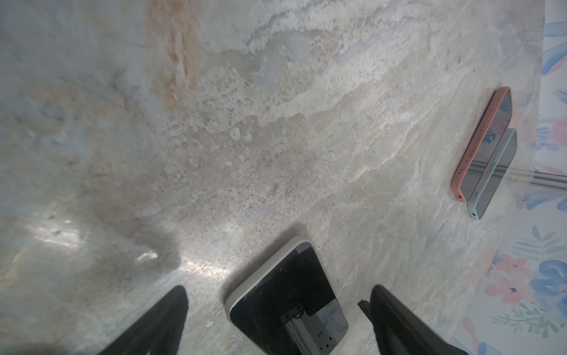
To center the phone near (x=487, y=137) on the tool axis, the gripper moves 29.9 cm right and 1.5 cm up.
